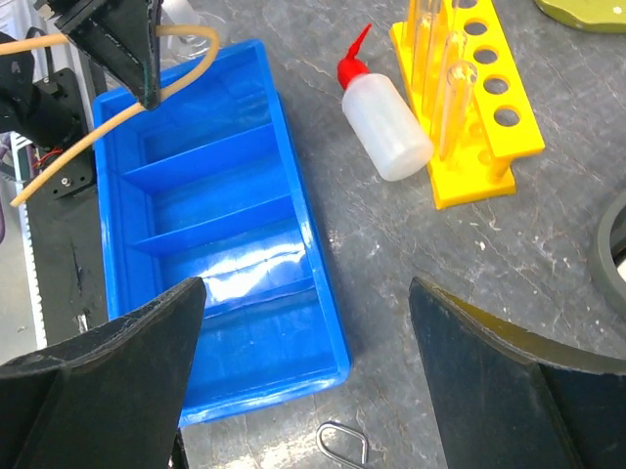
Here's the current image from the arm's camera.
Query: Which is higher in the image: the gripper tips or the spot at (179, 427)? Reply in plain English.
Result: In the image, the gripper tips appear higher than the spot at (179, 427).
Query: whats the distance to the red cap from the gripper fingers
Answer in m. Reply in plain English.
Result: 0.336 m.
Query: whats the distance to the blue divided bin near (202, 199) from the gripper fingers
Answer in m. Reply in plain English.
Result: 0.331 m.
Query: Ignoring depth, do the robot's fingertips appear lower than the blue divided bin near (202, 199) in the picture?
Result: Yes.
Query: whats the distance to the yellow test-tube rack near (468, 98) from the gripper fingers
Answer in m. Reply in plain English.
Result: 0.183 m.
